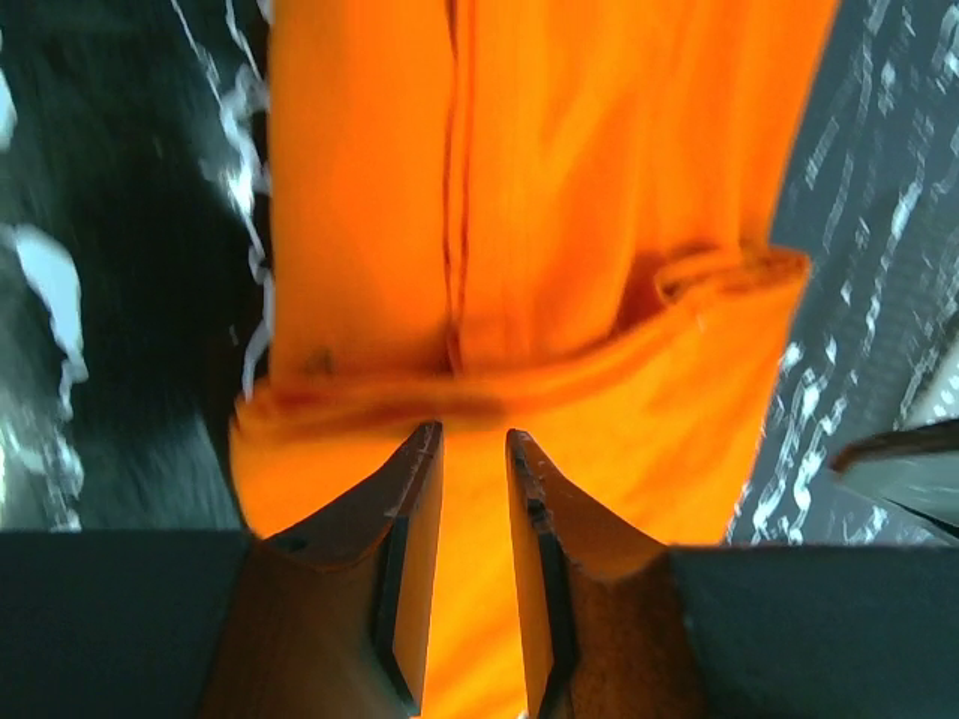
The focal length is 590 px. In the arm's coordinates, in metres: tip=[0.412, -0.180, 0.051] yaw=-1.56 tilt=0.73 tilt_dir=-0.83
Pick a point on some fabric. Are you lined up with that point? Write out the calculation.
Fabric: pixel (528, 187)
Spot straight below the gripper: (442, 415)
Offset right in the picture: about 0.028 m
Offset up in the picture: about 0.059 m
Picture right, in the arm's axes = (cos(yaw), sin(yaw)) = (cos(-1.56), sin(-1.56)) = (0.011, -1.000)
Picture up, in the arm's axes = (-sin(yaw), cos(yaw)) = (1.000, 0.011)
Move = offset right * picture right + offset up * picture up = 0.028 * (0.011, -1.000) + 0.059 * (1.000, 0.011) = (0.059, -0.027) m
Goal = tip + move = (0.412, -0.180) + (0.059, -0.027) = (0.471, -0.207) m
Distance to move = sqrt(0.059^2 + (-0.027)^2) = 0.065 m
Lined up (within 0.02 m)? 0.065 >= 0.02, so no
